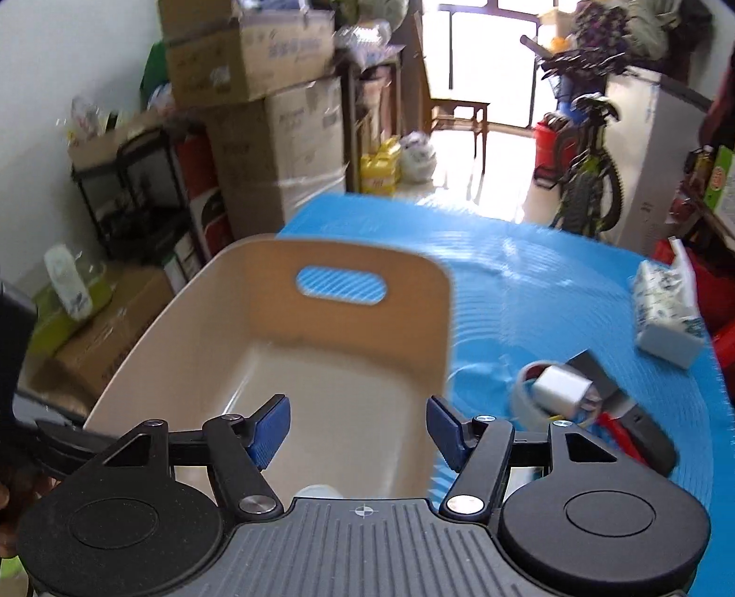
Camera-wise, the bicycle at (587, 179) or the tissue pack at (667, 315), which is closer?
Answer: the tissue pack
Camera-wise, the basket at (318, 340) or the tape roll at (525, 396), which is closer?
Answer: the tape roll
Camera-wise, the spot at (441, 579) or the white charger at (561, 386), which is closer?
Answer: the spot at (441, 579)
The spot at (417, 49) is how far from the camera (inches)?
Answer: 61.8 inches
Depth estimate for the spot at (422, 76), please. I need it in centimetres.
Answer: 168.1 centimetres
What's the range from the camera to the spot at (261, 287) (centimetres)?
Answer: 32.6 centimetres
